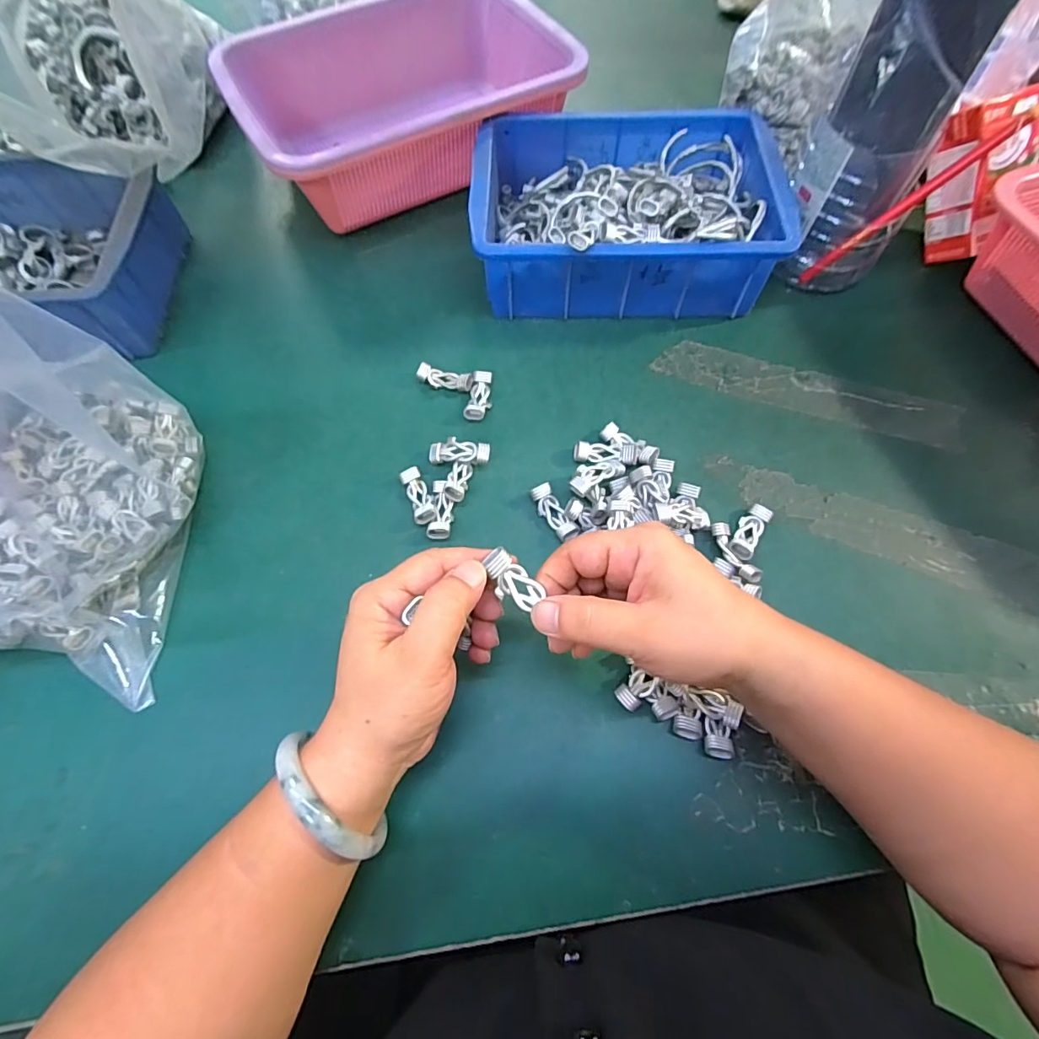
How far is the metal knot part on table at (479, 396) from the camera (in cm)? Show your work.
Opposite edges: (487, 371), (474, 421)
Actual size ≈ 4.1 cm
Size in the image = √((487 − 474)² + (421 − 371)²) = 52 px
Focal length ≈ 500 px
Depth = focal length × actual size ÷ size in the image = 500 × 4.1 ÷ 52 = 39.4 cm
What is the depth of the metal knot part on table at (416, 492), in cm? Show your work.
Opposite edges: (409, 468), (428, 524)
Actual size ≈ 4.2 cm
Size in the image = √((428 − 409)² + (524 − 468)²) = 59 px
Depth = focal length × actual size ÷ size in the image = 500 × 4.2 ÷ 59 = 35.6 cm
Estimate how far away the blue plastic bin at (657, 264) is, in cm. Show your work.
Opposite edges: (467, 212), (798, 212)
Actual size ≈ 28.4 cm
Size in the image = 798 − 467 = 331 px
Depth = focal length × actual size ÷ size in the image = 500 × 28.4 ÷ 331 = 42.9 cm
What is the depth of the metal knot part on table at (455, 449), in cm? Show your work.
Opposite edges: (429, 451), (490, 451)
Actual size ≈ 4.5 cm
Size in the image = 490 − 429 = 61 px
Depth = focal length × actual size ÷ size in the image = 500 × 4.5 ÷ 61 = 36.9 cm
